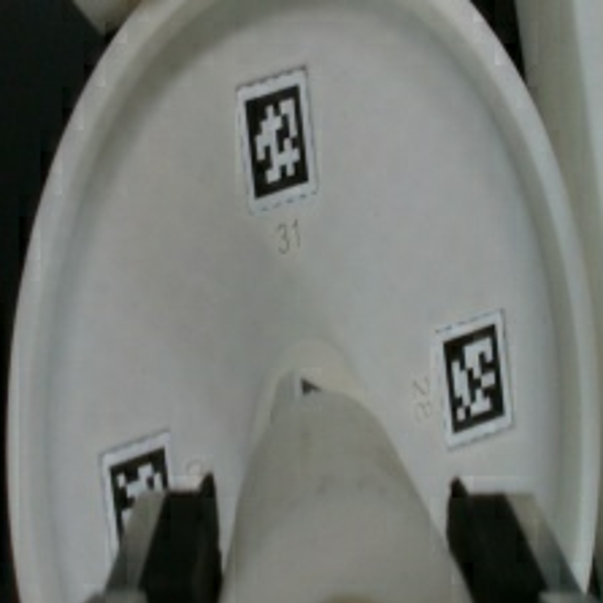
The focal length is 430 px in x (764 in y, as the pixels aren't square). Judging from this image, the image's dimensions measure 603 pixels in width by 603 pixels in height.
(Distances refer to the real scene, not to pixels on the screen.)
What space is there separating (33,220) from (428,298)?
0.144m

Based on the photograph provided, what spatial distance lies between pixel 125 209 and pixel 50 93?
0.117ft

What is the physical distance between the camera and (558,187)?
146 mm

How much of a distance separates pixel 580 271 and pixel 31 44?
19.7 cm

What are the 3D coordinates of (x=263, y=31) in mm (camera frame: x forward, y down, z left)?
(153, -54, 14)

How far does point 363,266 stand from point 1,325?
131mm

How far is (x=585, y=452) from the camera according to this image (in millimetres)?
149

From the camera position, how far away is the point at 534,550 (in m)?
0.073

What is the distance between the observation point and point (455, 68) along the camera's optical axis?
15.5cm

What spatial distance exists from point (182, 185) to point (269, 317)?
0.041 meters

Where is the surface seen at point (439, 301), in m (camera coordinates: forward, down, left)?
(0.158, 0.000, -0.051)

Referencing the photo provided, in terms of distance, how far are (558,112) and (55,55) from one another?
0.177 metres

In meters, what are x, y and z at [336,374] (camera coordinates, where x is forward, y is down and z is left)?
(0.153, 0.015, -0.013)

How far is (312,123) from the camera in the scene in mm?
155

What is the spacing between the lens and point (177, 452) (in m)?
0.157

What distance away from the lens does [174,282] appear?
0.507 feet

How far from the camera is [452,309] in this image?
0.520 feet

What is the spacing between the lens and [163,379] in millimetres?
155
